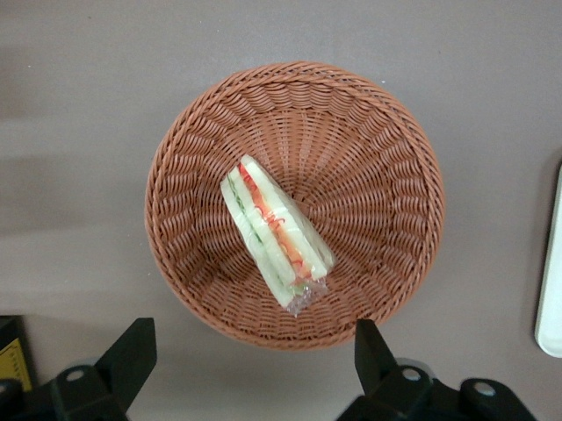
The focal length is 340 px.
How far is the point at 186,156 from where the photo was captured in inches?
13.27

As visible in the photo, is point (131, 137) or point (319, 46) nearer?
point (319, 46)

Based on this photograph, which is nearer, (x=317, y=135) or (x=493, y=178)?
(x=317, y=135)

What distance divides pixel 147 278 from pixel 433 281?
0.345 m

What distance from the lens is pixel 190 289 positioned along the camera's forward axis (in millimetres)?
362

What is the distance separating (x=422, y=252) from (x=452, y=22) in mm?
230

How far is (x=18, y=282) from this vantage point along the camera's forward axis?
0.416m

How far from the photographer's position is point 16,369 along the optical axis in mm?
415

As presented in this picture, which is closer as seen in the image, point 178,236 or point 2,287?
point 178,236

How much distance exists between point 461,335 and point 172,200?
38.6 cm

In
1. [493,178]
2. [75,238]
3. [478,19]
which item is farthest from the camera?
[75,238]

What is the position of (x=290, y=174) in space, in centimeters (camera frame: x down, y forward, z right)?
(-4.3, 35.9, 0.7)

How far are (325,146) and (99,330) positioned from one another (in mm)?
362

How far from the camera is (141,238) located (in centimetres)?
39.9

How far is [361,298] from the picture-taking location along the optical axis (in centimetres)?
37.9

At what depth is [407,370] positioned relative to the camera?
0.105m

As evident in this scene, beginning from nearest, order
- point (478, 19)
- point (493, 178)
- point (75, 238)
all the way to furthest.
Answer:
point (478, 19) < point (493, 178) < point (75, 238)

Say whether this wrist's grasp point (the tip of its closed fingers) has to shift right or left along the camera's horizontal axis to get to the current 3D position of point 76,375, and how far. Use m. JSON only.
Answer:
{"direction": "left", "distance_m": 0.051}

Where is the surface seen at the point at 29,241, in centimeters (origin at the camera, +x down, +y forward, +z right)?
(3.2, 40.1, -30.1)

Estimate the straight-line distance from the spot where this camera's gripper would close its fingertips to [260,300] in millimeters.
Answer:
241

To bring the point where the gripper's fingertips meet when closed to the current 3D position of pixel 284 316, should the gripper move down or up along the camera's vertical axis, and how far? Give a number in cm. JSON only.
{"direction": "down", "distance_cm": 6.4}

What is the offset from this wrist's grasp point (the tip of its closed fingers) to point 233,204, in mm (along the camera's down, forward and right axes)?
(-62, 160, -36)

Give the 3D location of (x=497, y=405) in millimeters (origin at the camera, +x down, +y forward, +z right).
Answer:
(50, 89, 56)

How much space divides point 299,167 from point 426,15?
19.5 cm

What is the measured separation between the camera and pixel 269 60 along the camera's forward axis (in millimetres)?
347

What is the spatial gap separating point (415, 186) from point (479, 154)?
97 mm

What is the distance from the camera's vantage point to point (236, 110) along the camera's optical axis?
12.97 inches
